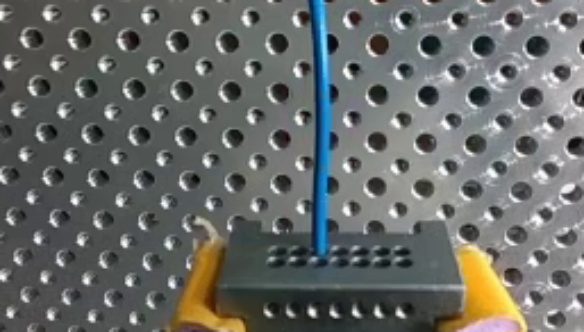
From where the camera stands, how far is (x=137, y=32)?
0.278m

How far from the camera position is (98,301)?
0.326 m

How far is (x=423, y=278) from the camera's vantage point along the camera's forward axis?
4.30 inches

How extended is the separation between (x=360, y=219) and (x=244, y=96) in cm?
7.2

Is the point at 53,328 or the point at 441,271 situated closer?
the point at 441,271

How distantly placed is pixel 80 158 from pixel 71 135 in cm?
1.1

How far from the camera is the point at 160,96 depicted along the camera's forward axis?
0.286 metres

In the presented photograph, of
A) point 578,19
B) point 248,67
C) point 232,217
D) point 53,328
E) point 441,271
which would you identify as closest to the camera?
point 441,271

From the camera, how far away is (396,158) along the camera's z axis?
28.1 centimetres

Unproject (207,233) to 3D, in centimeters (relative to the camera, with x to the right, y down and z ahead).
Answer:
(-3.7, 3.0, 30.4)

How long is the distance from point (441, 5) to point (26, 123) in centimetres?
18.0

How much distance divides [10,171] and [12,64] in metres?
0.049

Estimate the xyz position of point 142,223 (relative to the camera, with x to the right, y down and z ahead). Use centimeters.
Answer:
(-6.7, 2.6, 30.9)

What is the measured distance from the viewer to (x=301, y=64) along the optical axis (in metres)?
0.279

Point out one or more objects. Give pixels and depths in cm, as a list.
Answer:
- connector (341, 274): 11.1 cm
- counter (582, 103): 26.5 cm

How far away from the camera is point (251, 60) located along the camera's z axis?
0.276 m

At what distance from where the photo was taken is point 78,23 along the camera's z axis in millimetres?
280

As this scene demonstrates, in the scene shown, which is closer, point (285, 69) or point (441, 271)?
point (441, 271)
